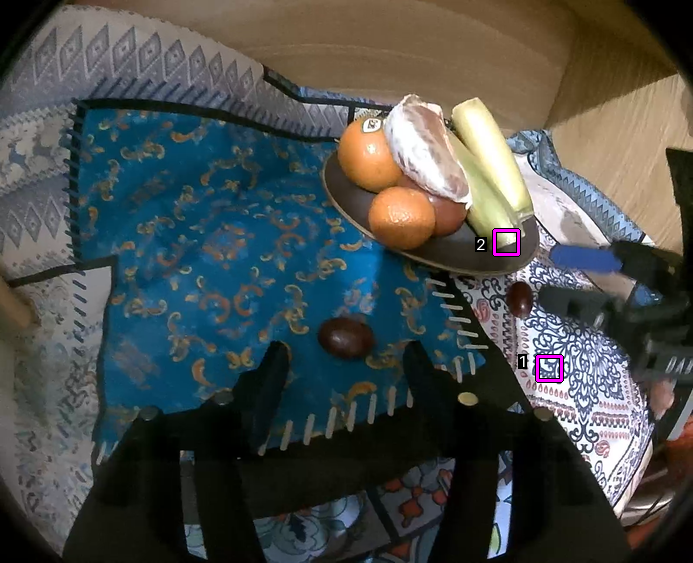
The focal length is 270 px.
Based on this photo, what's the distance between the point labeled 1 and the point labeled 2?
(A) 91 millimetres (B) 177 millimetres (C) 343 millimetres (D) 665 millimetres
A
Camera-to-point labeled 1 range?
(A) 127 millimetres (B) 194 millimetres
A
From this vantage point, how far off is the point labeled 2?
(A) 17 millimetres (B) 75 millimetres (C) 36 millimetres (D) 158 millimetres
D
